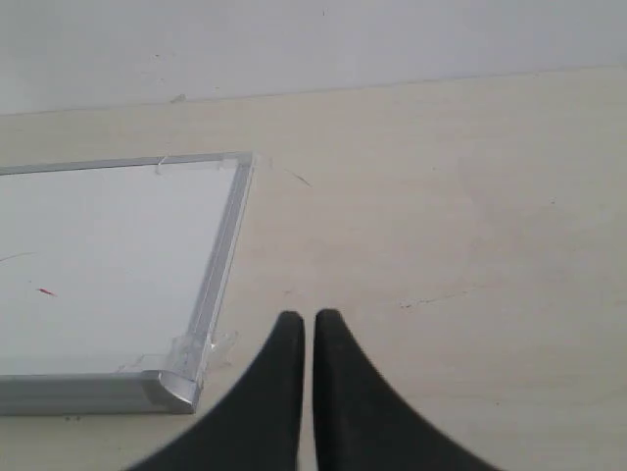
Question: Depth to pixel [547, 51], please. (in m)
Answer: Roughly 0.607 m.

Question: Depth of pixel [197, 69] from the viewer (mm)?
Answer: Roughly 643 mm.

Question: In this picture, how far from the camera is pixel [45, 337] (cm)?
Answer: Roughly 34.8 cm.

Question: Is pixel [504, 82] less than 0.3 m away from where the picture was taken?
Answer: No.

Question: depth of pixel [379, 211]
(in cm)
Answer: Roughly 42.6 cm.

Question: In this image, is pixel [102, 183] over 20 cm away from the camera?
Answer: Yes.

